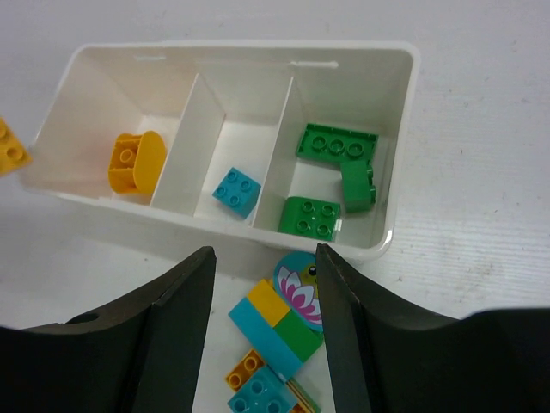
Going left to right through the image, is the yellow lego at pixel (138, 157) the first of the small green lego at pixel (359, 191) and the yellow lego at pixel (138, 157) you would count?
yes
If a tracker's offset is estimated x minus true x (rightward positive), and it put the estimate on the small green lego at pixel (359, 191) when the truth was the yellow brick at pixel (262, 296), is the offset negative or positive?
positive
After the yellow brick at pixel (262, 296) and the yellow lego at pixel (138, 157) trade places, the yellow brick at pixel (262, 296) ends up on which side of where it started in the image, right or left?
left
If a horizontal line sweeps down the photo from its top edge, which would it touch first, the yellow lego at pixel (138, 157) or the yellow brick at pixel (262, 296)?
the yellow lego
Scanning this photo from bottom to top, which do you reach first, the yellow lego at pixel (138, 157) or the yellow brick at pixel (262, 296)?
the yellow brick
